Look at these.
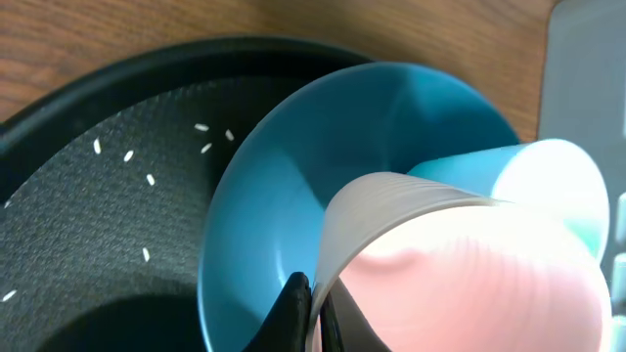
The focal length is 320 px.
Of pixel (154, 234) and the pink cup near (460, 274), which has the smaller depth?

The pink cup near (460, 274)

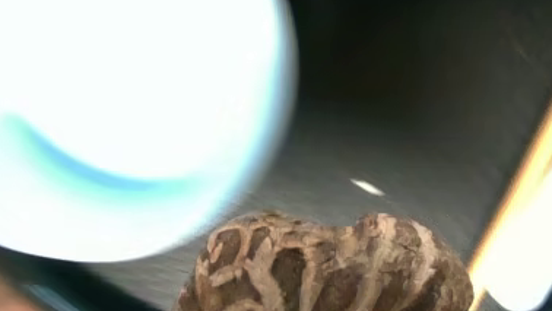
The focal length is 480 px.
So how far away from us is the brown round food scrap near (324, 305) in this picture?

Approx. 3.0 in

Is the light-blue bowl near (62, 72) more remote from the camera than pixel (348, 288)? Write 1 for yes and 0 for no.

1

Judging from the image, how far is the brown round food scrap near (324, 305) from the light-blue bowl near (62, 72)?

Approx. 6.1 in

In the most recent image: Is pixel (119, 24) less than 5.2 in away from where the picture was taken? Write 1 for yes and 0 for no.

0

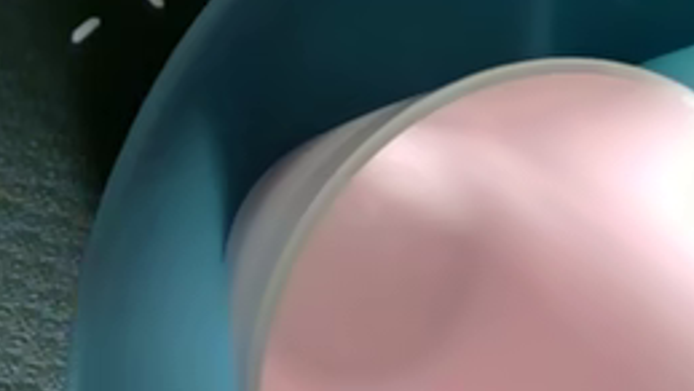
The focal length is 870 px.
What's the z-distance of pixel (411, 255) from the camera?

Approx. 7.1 in

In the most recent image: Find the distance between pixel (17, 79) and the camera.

Approx. 6.3 in

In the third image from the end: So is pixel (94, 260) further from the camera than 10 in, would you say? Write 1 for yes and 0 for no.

0

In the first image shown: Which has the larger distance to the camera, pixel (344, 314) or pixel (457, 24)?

Pixel (457, 24)

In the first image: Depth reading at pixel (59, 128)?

Approx. 5.6 in

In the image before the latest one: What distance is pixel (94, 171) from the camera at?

Approx. 7.4 in

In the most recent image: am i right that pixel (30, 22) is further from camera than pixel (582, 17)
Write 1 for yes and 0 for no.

0

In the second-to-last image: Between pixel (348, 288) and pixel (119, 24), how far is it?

Approx. 5.9 in

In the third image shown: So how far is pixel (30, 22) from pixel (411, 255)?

Approx. 3.4 in

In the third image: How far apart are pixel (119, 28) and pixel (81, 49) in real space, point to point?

Approx. 0.3 in

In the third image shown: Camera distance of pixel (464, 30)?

Approx. 7.1 in

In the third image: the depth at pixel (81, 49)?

Approx. 6.5 in

